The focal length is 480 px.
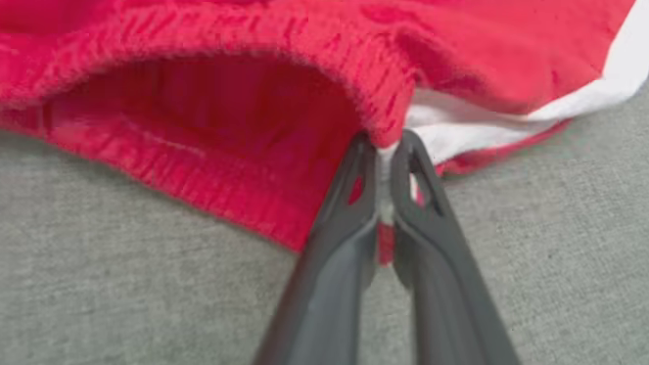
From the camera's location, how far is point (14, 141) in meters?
0.12

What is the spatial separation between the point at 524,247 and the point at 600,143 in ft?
0.23

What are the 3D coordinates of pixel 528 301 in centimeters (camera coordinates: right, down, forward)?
(6.1, 3.5, 14.1)

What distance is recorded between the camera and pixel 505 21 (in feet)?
0.53

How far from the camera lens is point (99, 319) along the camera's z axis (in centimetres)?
10.6

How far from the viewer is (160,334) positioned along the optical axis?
0.355 ft

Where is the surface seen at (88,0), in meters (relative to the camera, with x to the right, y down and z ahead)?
(-0.056, -0.043, 0.114)

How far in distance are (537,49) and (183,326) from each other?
0.13 metres

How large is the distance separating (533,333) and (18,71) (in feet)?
0.49

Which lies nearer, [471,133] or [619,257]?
[471,133]

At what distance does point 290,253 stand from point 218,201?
0.02 meters

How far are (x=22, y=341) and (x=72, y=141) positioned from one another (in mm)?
44

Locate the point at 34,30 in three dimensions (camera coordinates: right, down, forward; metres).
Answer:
(-0.068, -0.036, 0.114)

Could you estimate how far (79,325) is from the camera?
10.4cm

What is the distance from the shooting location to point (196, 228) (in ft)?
0.39

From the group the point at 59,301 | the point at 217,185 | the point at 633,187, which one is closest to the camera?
the point at 59,301

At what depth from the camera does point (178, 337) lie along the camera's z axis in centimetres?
10.9

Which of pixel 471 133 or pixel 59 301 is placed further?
pixel 471 133

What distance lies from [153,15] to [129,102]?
0.03 meters

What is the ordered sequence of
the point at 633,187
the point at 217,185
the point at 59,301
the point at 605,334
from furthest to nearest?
1. the point at 633,187
2. the point at 605,334
3. the point at 217,185
4. the point at 59,301

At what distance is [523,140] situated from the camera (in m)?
0.15

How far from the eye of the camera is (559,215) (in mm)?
159
